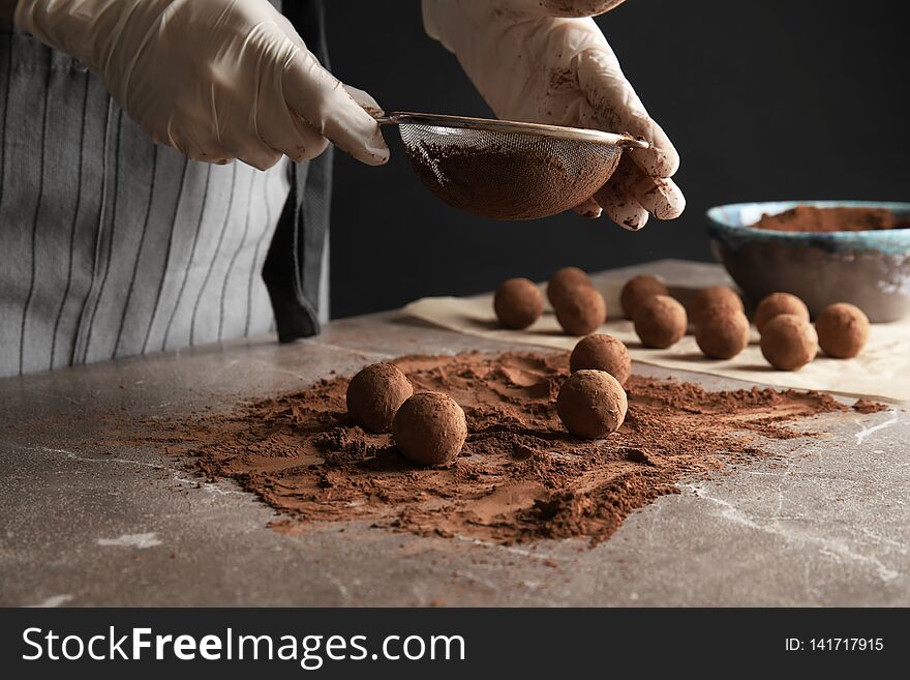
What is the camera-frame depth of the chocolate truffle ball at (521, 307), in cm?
78.3
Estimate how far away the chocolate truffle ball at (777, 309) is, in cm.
74.7
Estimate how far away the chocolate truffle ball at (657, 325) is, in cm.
73.6
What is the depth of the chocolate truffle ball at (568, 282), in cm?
80.8
